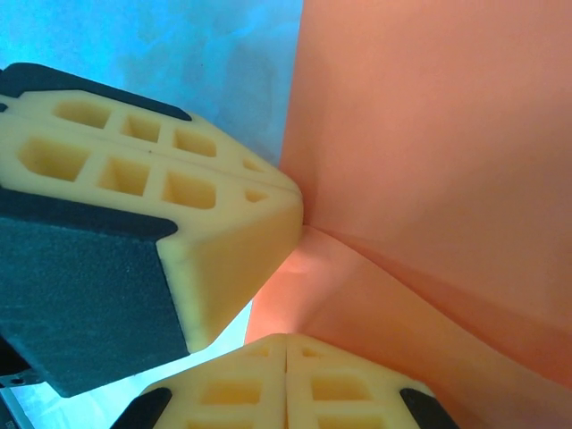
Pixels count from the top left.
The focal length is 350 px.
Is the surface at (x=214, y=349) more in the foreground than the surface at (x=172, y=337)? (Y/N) N.
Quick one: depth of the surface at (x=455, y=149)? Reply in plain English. In this image, the depth of the surface at (x=455, y=149) is roughly 6.8 centimetres.
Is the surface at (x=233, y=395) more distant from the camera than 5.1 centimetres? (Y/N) Y.
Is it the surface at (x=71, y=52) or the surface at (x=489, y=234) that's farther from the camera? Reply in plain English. Between the surface at (x=71, y=52) and the surface at (x=489, y=234), the greater distance from the camera belongs to the surface at (x=71, y=52).
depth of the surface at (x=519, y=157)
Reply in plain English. Judging by eye, the surface at (x=519, y=157) is 6.1 centimetres from the camera.
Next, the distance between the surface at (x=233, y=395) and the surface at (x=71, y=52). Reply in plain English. The distance of the surface at (x=233, y=395) from the surface at (x=71, y=52) is about 17.4 centimetres.
